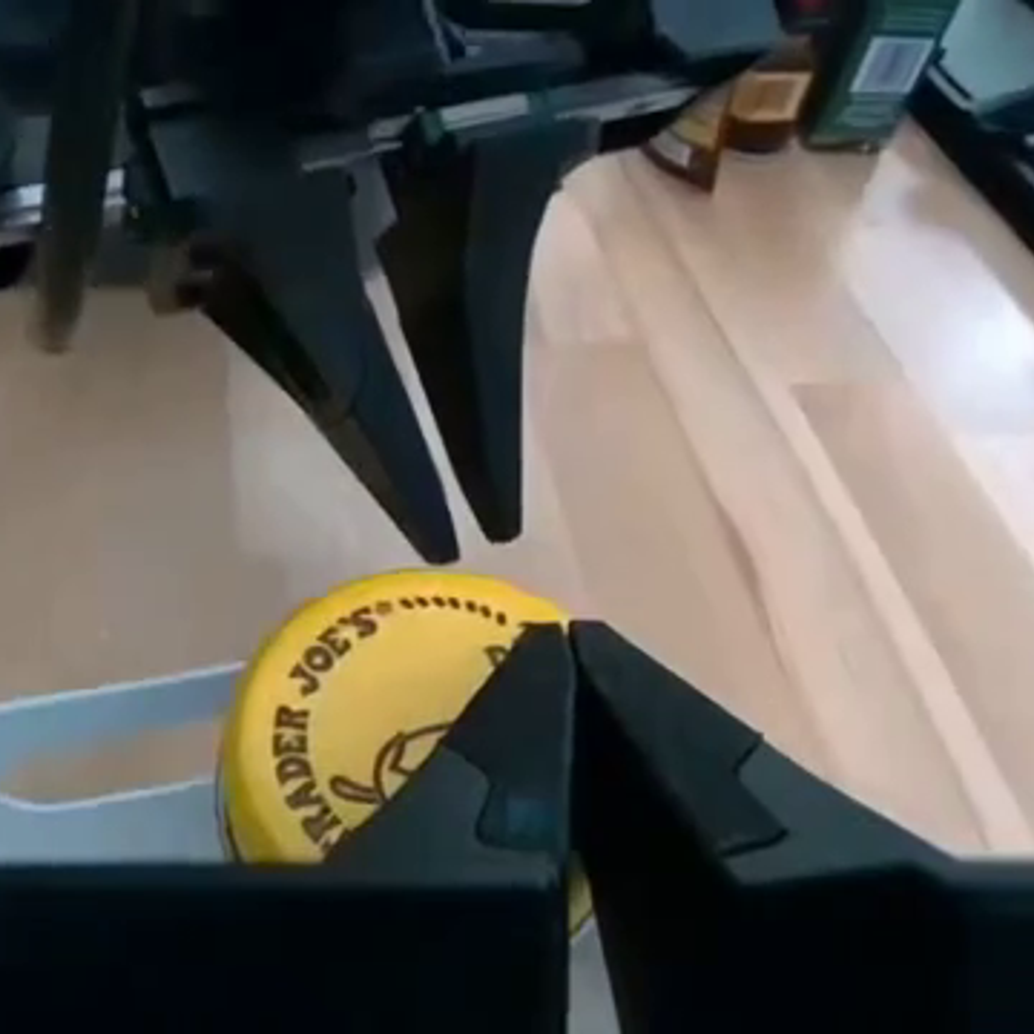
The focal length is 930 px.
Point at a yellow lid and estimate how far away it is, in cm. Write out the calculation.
Pixel: (371, 664)
Endpoints: (228, 818), (470, 576)
Apparent size = √((470 - 228)² + (818 - 576)²) = 342 px
Real size ≈ 3.9 cm
Depth = focal length · real size / apparent size = 930 · 3.9 / 342 = 10.6 cm
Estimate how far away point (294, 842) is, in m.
0.095
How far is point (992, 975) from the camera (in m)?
0.036
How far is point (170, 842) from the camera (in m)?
0.192
